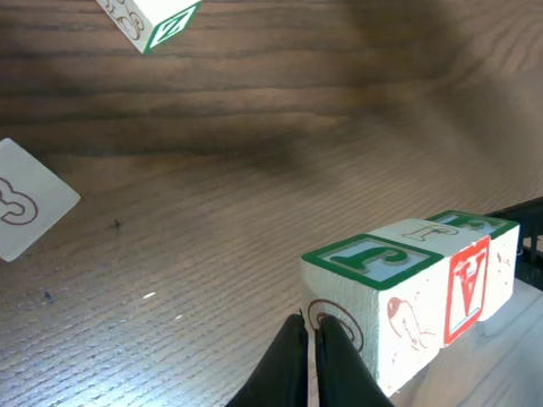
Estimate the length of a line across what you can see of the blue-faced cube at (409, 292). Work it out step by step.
Physical size ≈ 4.2 cm
Edges: (361, 235), (452, 342)
Size in pixels = sqrt((452 - 361)^2 + (342 - 235)^2) = 140 px
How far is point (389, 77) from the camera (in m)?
0.287
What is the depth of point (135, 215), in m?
0.170
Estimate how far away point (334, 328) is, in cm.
8.4
